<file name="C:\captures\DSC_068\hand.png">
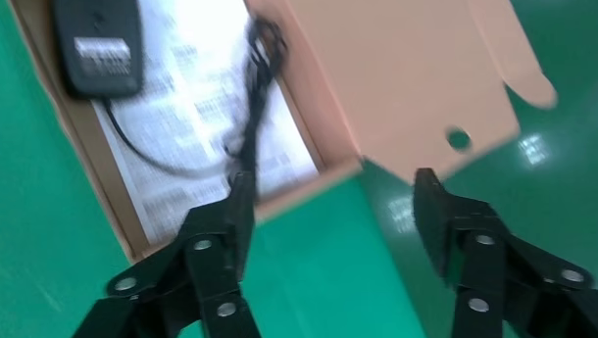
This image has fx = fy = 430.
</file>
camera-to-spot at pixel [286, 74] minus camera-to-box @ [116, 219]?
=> about 7.0 centimetres
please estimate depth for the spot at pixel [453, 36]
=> about 38.8 centimetres
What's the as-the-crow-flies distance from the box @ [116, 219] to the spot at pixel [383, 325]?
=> about 23.8 centimetres
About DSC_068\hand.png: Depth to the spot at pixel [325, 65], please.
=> about 33.4 centimetres
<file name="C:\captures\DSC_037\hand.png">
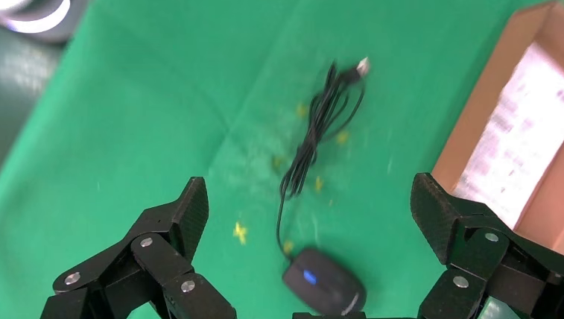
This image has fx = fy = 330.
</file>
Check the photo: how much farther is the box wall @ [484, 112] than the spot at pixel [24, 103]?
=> about 8.0 centimetres
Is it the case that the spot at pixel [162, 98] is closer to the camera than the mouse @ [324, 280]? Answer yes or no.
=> yes
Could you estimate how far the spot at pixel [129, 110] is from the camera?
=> about 30.0 centimetres
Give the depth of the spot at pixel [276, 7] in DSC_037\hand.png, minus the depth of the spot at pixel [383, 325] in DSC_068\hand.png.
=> -5.5 centimetres
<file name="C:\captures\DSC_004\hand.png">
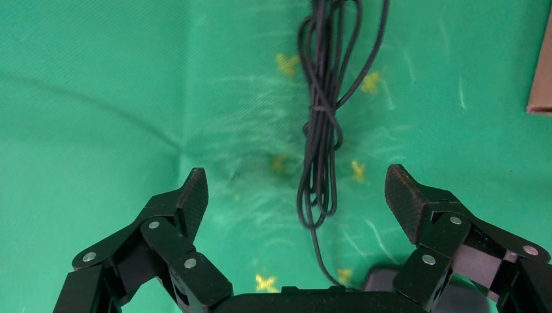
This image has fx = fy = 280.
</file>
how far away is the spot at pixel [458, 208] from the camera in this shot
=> about 10.9 centimetres
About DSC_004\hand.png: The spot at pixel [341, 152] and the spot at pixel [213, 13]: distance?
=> about 11.2 centimetres
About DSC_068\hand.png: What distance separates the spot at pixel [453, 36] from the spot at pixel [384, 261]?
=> about 21.4 centimetres
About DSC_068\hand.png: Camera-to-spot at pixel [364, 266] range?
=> about 37.7 centimetres
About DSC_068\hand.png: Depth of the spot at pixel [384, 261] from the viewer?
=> about 38.6 centimetres
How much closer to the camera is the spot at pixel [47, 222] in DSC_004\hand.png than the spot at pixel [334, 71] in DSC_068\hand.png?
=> 18.0 centimetres
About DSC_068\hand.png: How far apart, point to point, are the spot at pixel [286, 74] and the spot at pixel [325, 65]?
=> about 4.6 centimetres
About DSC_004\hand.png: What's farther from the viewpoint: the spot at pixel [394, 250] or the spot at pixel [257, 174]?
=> the spot at pixel [394, 250]
